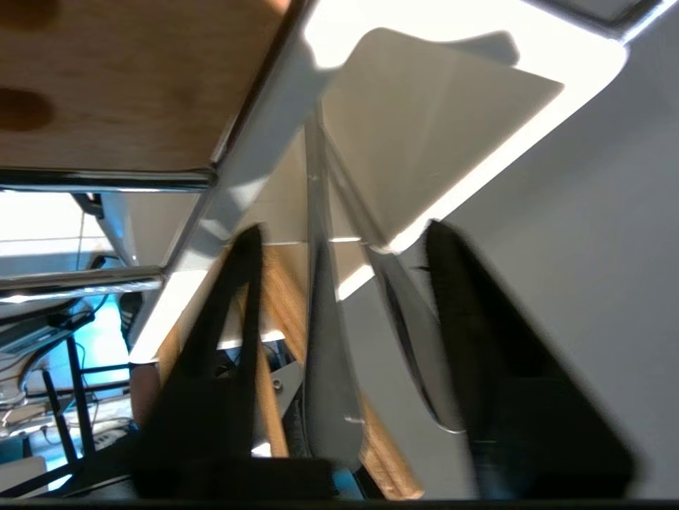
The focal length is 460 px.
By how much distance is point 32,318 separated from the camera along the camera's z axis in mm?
1186

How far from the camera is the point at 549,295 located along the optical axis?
1.475ft

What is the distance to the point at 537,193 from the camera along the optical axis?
0.453 m

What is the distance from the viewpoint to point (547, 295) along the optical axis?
0.450 metres

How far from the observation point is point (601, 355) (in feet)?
1.400

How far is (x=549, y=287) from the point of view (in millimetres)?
450

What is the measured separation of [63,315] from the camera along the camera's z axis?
1.219 meters

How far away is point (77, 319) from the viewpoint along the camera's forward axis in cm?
125.6

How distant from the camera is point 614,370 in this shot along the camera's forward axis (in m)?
0.421
